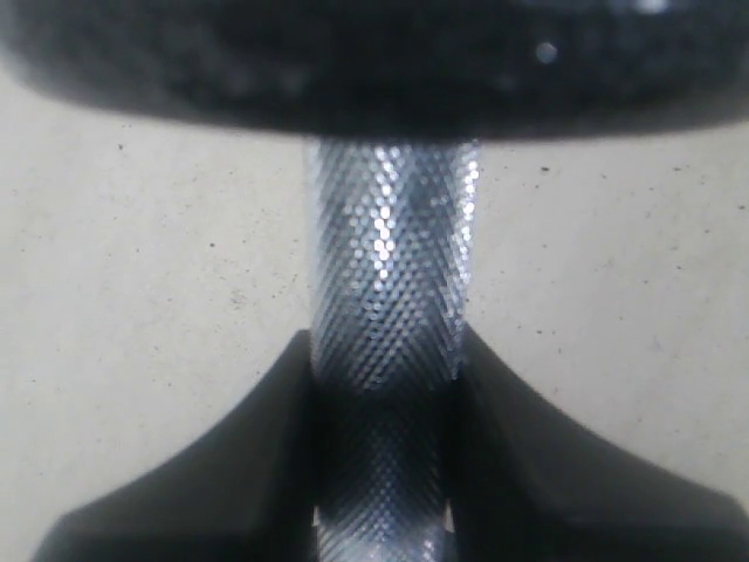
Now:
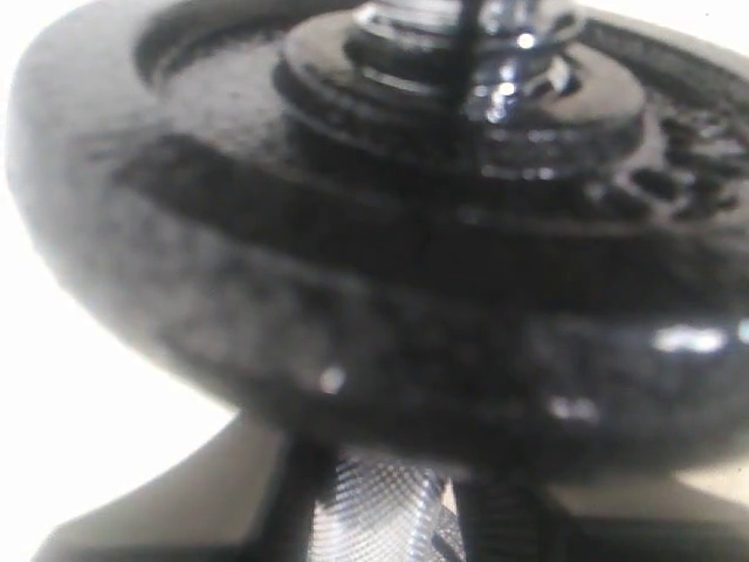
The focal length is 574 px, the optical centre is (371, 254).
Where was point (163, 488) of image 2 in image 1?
on the gripper
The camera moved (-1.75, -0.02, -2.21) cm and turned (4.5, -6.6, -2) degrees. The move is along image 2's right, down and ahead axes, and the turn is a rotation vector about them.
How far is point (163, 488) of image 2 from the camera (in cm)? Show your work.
Match in image 1: it moves with the camera, so can't triangulate
Depth ~ 6.5 cm
